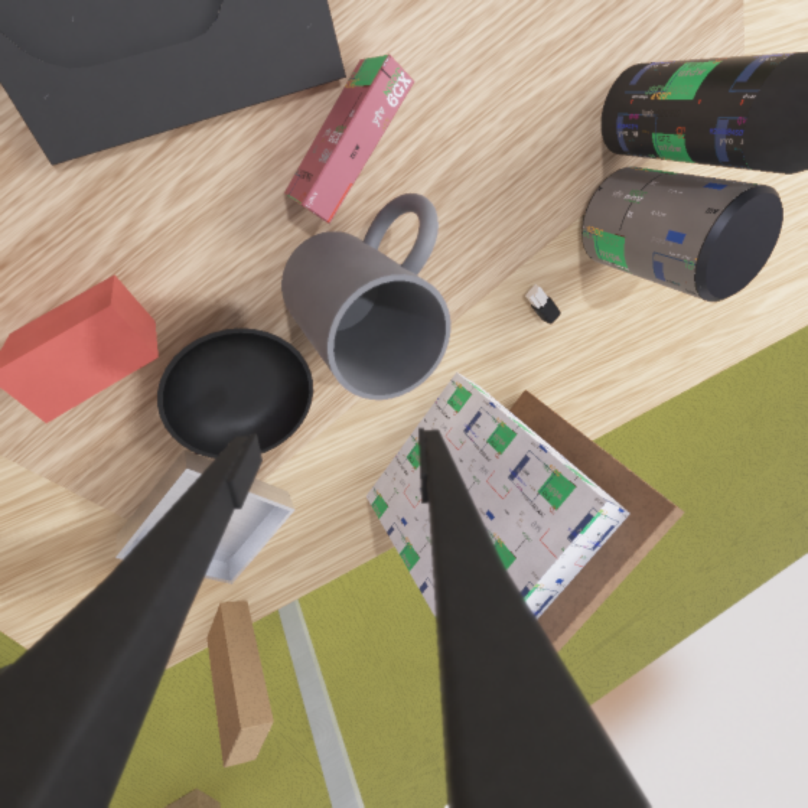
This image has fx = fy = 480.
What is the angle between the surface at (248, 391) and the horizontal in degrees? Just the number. 0
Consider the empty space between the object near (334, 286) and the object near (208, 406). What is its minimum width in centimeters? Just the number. 1.1
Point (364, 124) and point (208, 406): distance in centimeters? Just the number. 19.4
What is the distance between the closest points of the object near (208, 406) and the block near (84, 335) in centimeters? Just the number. 1.4
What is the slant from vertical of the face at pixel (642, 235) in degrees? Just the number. 0
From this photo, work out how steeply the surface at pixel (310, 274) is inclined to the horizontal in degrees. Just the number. 90
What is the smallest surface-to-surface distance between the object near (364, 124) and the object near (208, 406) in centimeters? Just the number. 7.3
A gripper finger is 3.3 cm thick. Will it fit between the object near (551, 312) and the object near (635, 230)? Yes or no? Yes.
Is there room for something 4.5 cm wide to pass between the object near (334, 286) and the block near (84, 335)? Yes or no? Yes.
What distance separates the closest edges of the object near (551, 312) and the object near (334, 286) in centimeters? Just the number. 12.7
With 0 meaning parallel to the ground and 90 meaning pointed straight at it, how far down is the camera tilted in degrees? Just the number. 50
